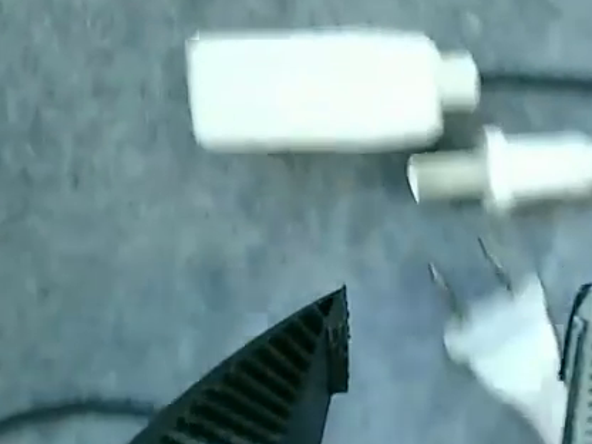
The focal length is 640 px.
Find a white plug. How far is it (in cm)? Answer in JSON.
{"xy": [326, 90], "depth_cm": 11.8}
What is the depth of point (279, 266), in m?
0.153
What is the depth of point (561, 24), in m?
0.136
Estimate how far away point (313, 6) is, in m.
0.144
